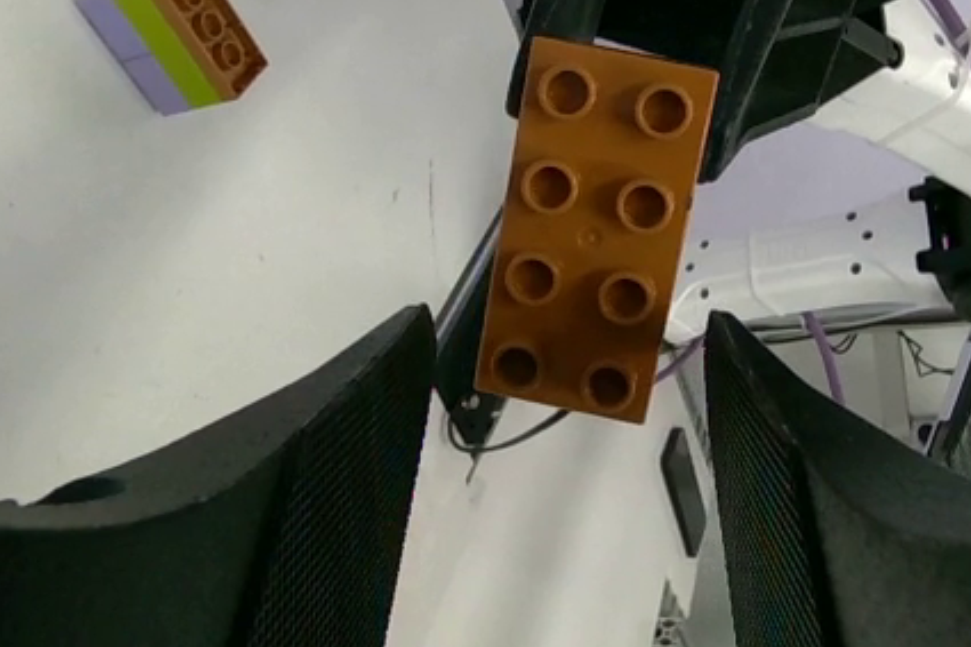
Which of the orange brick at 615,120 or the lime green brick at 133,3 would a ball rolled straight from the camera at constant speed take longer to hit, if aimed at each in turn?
The lime green brick

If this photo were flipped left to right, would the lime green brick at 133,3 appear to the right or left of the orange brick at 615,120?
Right

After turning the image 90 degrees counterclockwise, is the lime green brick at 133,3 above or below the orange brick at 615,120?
Below

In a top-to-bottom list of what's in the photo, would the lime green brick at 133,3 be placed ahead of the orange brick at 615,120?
Yes

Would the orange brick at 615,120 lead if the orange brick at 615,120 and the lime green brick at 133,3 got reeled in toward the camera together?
Yes

